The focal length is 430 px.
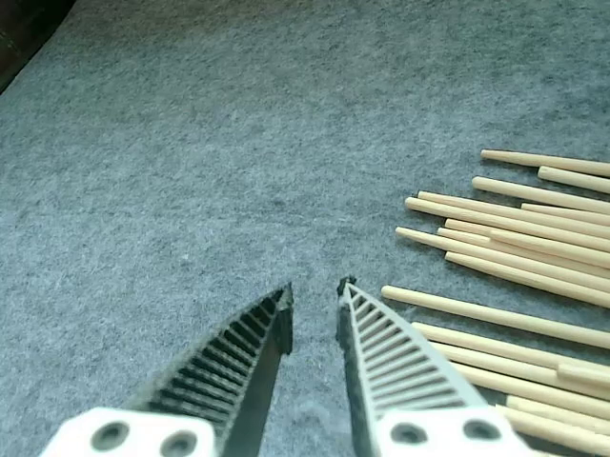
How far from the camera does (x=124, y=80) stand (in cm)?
37.1

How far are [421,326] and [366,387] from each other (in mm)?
103

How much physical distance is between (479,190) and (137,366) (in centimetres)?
18.7

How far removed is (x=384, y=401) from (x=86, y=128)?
1.152 ft

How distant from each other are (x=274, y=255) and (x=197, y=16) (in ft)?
0.907

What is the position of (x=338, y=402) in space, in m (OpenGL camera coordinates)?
(0.014, -0.071, -0.174)

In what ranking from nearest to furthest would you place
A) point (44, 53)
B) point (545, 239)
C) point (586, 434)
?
1. point (586, 434)
2. point (545, 239)
3. point (44, 53)

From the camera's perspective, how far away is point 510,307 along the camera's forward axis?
17.3cm

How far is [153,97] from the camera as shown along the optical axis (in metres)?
0.341

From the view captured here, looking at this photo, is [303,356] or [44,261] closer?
[303,356]

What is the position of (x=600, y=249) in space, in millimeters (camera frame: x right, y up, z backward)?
(117, -9, -170)

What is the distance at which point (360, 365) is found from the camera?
86 mm

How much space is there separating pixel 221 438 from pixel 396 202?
0.160m

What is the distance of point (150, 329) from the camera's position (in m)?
0.223

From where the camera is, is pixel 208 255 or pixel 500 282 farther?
pixel 208 255

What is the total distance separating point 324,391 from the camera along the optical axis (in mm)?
178

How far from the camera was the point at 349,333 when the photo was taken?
0.327 feet

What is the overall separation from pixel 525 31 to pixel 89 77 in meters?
0.358

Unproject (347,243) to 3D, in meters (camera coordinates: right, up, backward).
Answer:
(0.021, -0.008, -0.213)

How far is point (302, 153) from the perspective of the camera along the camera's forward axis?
25.5cm

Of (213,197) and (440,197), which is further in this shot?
(213,197)

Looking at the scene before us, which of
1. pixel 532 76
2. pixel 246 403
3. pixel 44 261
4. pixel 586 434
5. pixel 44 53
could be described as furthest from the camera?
pixel 44 53

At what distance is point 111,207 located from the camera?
28.6 centimetres
